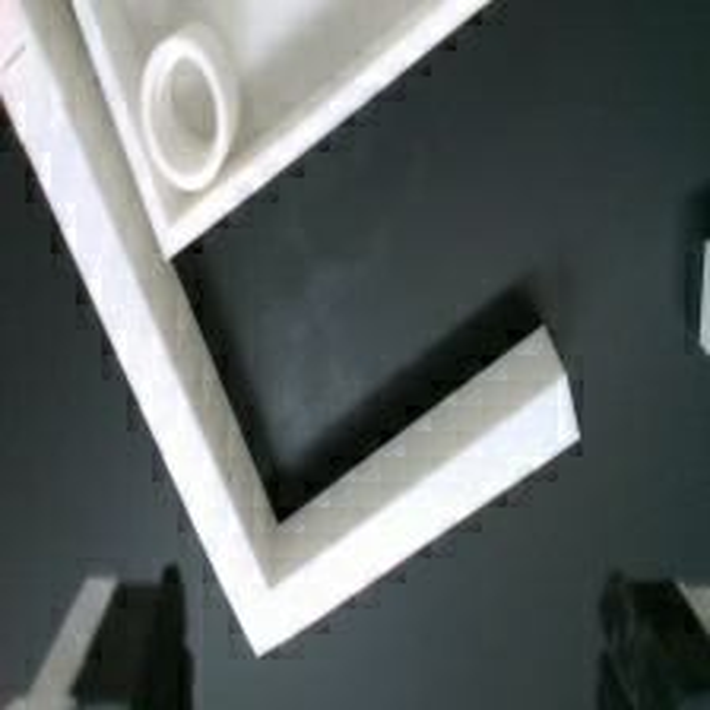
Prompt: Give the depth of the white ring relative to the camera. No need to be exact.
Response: 20 cm

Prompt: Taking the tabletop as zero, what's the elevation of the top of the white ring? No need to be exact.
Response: 3 cm

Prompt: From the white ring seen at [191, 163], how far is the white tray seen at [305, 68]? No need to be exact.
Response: 5 cm

